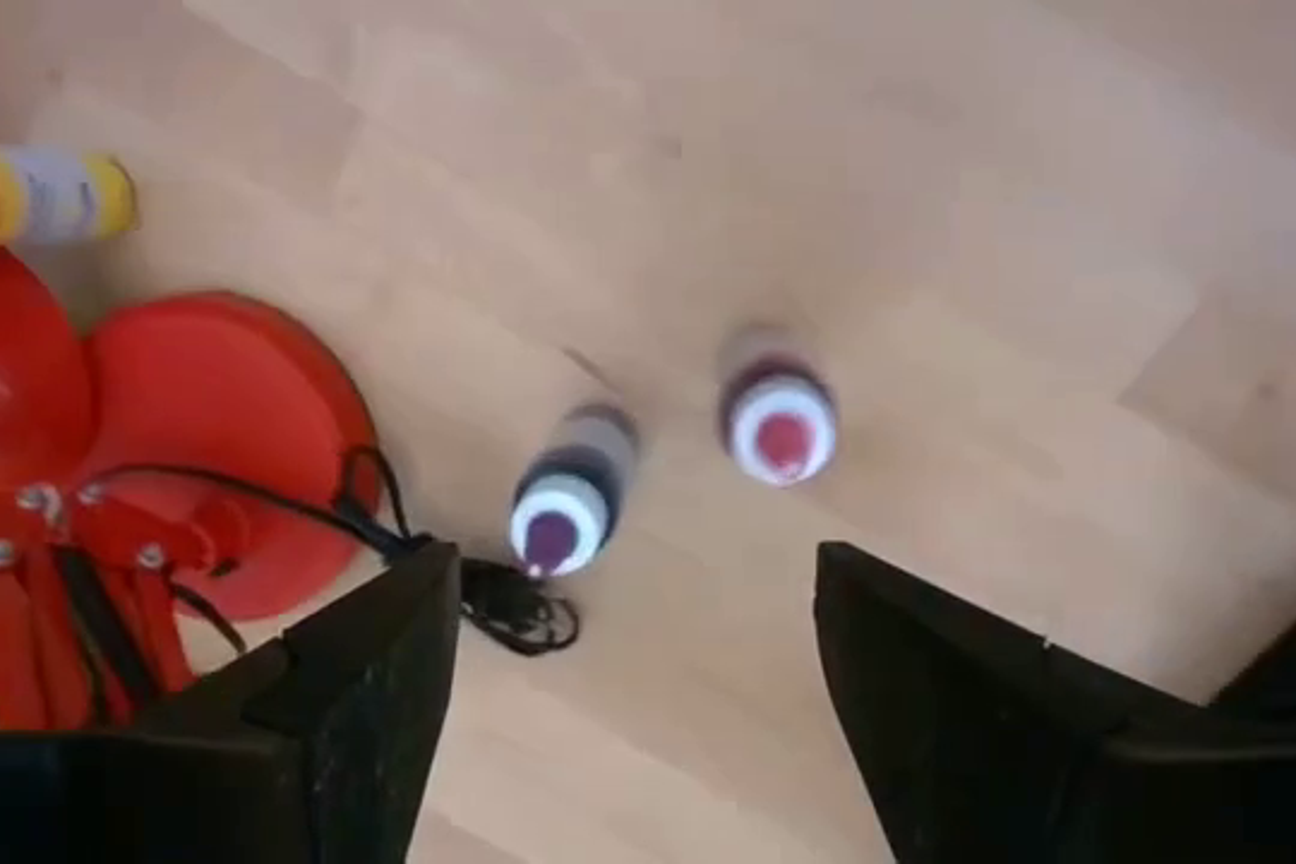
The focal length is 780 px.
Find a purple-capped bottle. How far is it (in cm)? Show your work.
Location: (574, 483)
Edge pixels: (527, 475), (620, 508)
Size in the image = √((620 − 527)² + (508 − 475)²) = 99 px
True size ≈ 3.3 cm
Depth = focal length × true size / size in the image = 780 × 3.3 / 99 = 26.0 cm
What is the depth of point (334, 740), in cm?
6.3
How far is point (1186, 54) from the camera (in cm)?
25.4
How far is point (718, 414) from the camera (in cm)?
31.3
